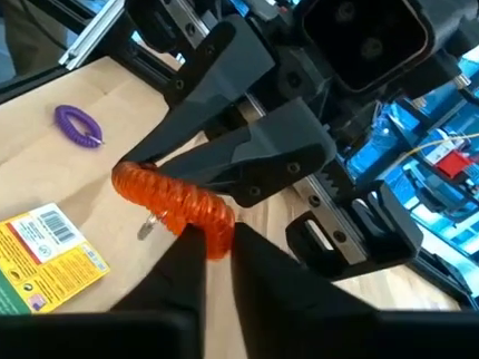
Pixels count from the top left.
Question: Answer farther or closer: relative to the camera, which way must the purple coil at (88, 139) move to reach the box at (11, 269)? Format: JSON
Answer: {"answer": "closer"}

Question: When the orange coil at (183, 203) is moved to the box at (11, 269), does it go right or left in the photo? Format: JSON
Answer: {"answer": "left"}

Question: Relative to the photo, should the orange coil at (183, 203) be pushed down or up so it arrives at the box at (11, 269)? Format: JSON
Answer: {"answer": "down"}

